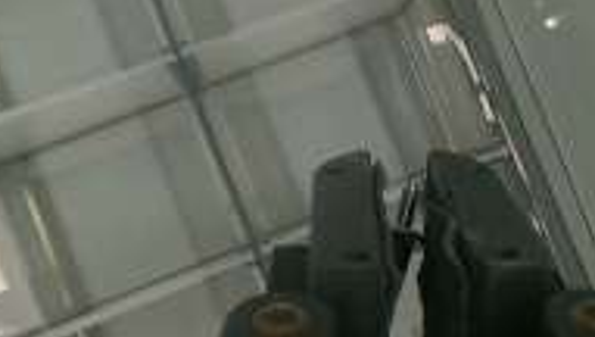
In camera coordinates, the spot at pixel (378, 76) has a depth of 19.7 cm.
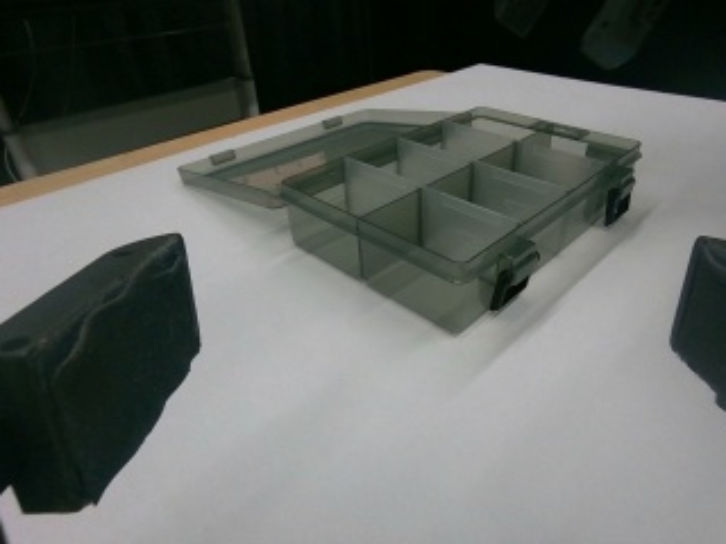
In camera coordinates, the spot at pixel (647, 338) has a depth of 21.8 cm.
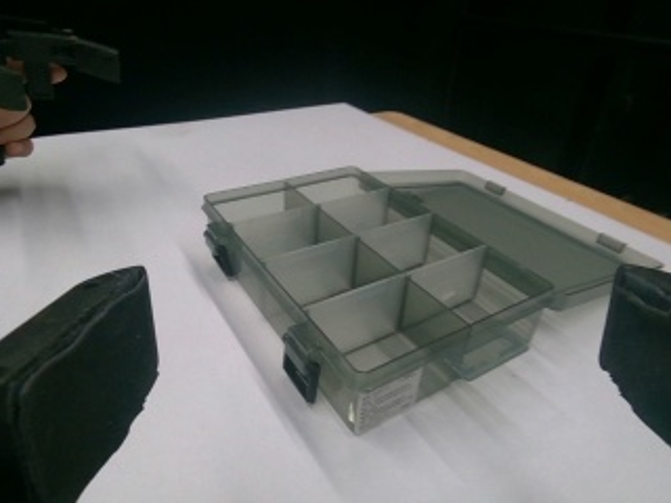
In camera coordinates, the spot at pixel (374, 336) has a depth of 25.7 cm.
